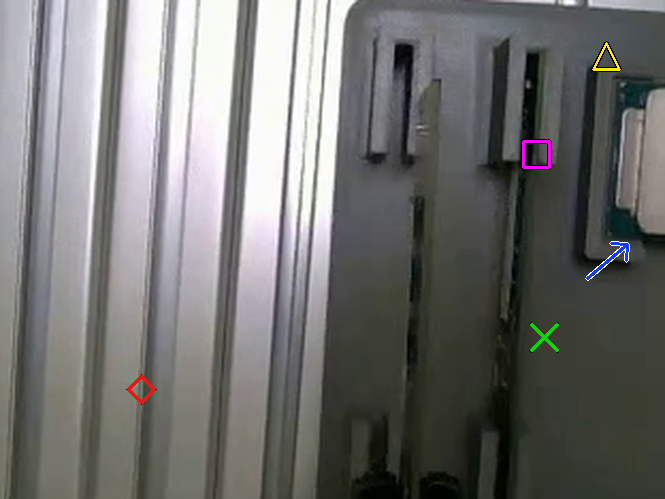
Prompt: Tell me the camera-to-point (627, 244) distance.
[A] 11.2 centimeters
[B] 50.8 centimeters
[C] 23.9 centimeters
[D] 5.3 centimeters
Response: [C] 23.9 centimeters

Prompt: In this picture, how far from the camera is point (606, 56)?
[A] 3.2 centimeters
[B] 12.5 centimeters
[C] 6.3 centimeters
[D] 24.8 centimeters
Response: [D] 24.8 centimeters

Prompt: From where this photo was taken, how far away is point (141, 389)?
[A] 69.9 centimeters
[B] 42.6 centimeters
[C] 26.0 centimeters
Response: [C] 26.0 centimeters

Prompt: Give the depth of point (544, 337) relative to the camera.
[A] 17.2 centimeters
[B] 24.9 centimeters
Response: [B] 24.9 centimeters

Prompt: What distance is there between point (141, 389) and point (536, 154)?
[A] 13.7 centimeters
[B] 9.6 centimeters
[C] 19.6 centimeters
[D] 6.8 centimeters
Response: [A] 13.7 centimeters

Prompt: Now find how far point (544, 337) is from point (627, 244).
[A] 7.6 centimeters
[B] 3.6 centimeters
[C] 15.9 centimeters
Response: [B] 3.6 centimeters

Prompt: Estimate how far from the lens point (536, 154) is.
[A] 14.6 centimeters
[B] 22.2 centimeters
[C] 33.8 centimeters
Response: [B] 22.2 centimeters

